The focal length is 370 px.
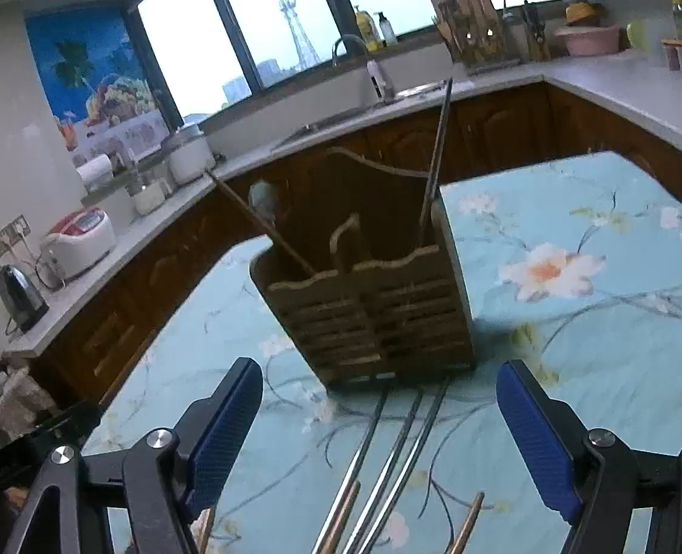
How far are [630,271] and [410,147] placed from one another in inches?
45.68

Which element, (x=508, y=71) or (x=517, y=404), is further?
(x=508, y=71)

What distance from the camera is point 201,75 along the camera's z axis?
203.8 cm

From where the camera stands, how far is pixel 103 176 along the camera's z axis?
1.566 metres

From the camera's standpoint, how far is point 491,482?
0.198m

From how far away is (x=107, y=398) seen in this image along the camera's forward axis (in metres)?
0.934

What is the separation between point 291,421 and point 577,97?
1.031 metres

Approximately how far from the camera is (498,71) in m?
1.335

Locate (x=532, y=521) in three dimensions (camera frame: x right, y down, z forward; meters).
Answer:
(0.108, 0.146, 0.164)

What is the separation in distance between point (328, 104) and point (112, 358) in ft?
5.175

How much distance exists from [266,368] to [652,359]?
1.208 ft

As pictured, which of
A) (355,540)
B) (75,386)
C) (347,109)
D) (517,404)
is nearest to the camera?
(517,404)

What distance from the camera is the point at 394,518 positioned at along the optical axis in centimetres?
20.6

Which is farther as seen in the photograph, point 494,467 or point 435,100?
point 435,100

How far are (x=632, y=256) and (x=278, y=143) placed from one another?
67.14 inches

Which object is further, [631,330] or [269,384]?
[269,384]

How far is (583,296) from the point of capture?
0.933ft

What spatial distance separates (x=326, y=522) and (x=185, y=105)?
2.581 m

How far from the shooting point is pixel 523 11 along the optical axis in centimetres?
119.4

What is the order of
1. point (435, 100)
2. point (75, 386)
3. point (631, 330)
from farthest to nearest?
point (435, 100)
point (75, 386)
point (631, 330)

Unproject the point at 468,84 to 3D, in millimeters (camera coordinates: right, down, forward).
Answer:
(469, -722, 1208)

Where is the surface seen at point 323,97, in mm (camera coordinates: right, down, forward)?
(-110, -950, 1817)

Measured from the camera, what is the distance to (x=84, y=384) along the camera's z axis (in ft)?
2.885
